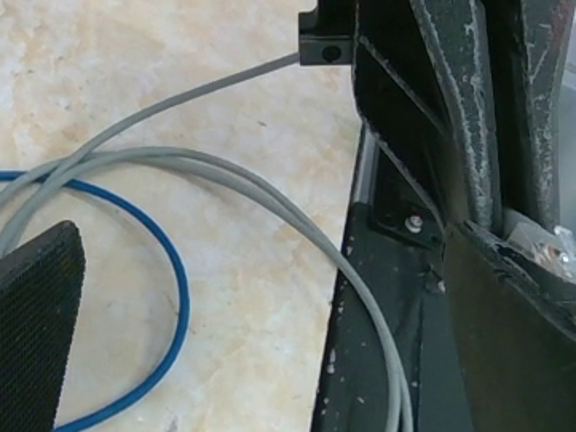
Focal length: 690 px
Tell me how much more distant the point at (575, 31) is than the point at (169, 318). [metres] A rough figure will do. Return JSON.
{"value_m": 0.39}
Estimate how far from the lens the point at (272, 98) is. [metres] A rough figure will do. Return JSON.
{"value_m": 0.58}
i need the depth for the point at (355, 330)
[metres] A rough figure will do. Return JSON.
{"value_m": 0.47}
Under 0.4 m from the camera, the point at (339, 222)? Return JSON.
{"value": false}
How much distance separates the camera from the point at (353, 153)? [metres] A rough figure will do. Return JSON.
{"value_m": 0.58}
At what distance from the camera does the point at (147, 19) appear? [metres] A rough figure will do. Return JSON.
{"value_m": 0.58}
